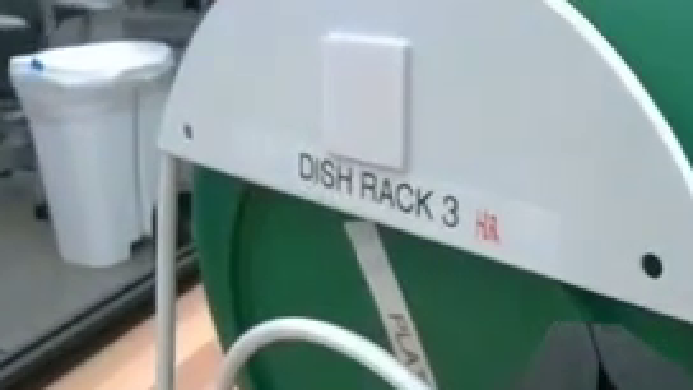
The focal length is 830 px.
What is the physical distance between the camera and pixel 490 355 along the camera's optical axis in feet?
0.580

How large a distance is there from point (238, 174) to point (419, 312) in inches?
2.41

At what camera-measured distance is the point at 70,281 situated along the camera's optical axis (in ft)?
9.440

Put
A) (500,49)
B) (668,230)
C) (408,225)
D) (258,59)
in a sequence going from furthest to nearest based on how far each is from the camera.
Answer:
(258,59) → (408,225) → (500,49) → (668,230)

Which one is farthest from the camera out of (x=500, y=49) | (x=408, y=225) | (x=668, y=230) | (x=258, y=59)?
(x=258, y=59)

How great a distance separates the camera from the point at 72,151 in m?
2.854

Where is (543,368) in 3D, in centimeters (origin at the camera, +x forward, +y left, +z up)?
(8.4, -2.1, -1.8)

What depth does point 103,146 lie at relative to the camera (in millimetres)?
2866

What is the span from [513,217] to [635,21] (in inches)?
1.67

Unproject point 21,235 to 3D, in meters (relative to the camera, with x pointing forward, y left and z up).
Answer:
(3.268, 1.136, -0.150)

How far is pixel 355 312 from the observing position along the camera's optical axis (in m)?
0.216

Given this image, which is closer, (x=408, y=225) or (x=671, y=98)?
(x=671, y=98)

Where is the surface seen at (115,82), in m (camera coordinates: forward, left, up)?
(2.803, 0.699, 0.349)

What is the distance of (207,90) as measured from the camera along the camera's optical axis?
22.4 cm

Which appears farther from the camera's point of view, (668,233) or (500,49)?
(500,49)

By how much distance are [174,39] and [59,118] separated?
2.184 feet

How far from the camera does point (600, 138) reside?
134 millimetres

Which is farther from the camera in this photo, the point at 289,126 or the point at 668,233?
the point at 289,126

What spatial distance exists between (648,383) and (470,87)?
0.284 feet

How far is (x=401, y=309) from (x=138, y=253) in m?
2.976

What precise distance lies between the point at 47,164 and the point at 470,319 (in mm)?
2915

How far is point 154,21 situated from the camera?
3.314 m

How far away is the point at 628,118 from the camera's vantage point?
129mm
